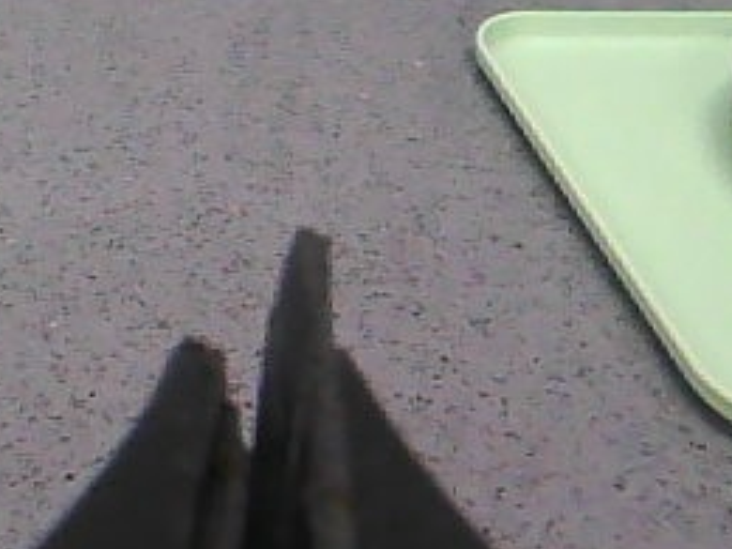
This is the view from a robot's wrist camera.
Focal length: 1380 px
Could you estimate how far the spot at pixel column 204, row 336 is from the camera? 421 mm.
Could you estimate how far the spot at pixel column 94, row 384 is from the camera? 398 mm.
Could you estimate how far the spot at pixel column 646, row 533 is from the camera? 382 mm.
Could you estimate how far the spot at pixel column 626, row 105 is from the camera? 576 mm.
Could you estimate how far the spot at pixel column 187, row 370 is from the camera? 119 mm.
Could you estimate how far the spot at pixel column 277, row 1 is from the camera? 619 mm.
